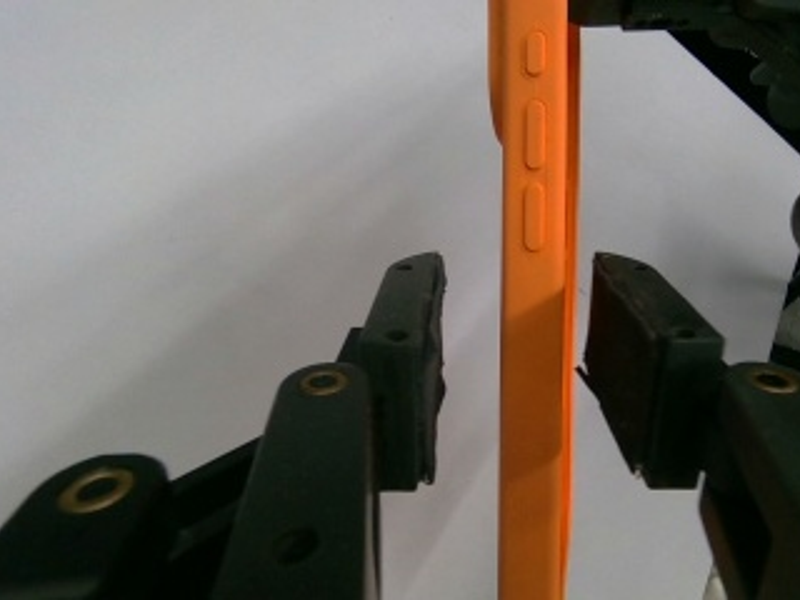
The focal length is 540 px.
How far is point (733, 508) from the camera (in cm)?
7.2
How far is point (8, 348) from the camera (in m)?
0.161
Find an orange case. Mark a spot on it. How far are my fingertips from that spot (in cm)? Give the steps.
Where the fingertips would meet: pixel (531, 331), depth ≈ 11.2 cm
Orange case: pixel (531, 31), depth ≈ 9.5 cm
Ahead = object depth - fingertip depth = 9.5 - 11.2 = -1.7 cm
Right of the fingertips ≈ -0.2 cm
Down from the fingertips ≈ -5.4 cm
Straight-line distance = sqrt(ahead^2 + right^2 + down^2) = sqrt((-1.7)^2 + (-0.2)^2 + (-5.4)^2) = 5.7 cm
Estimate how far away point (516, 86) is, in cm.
9.5
